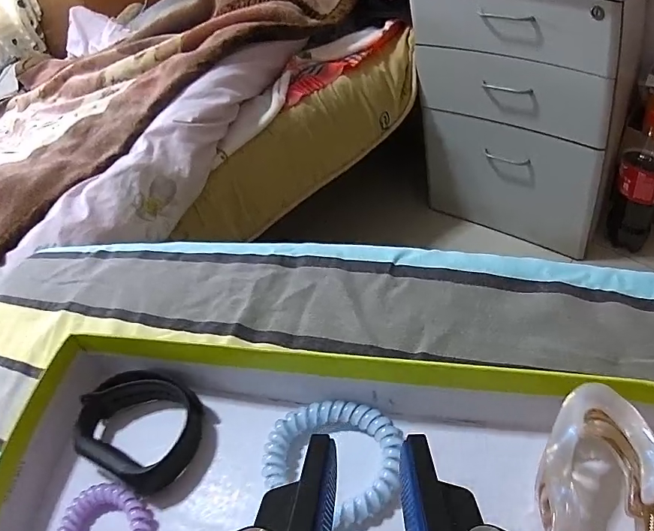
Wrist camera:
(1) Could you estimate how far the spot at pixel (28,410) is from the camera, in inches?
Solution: Depth: 7.1 inches.
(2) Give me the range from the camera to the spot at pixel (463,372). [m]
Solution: 0.153 meters.
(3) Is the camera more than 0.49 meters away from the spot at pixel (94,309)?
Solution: no
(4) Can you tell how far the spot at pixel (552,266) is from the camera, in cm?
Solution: Maybe 22.0 centimeters.
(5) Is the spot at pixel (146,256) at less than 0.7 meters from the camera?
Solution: yes
